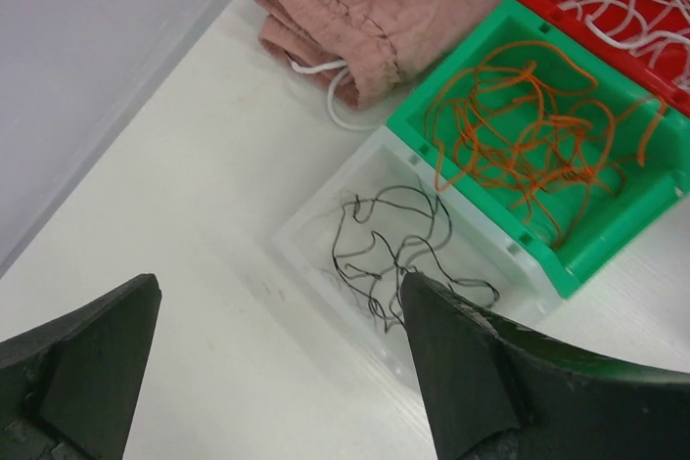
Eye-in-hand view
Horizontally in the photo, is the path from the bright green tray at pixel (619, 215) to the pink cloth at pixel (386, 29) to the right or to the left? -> left
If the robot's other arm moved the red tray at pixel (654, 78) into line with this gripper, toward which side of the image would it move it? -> left
